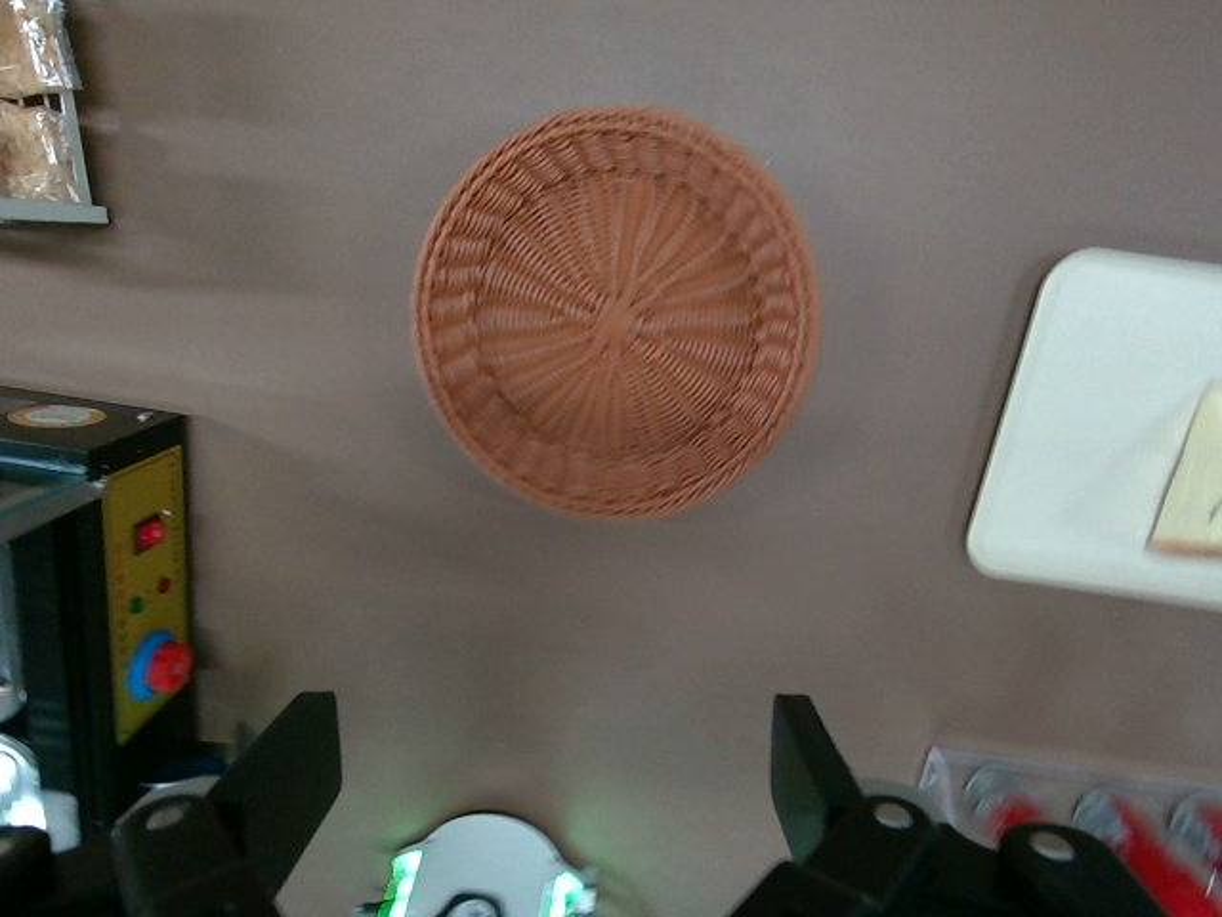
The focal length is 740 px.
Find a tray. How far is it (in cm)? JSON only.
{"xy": [1089, 421], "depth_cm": 59.1}
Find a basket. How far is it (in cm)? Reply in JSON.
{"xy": [615, 312], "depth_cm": 57.3}
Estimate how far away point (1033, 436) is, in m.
0.596
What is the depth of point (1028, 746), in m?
0.684
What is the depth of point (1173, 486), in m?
0.604
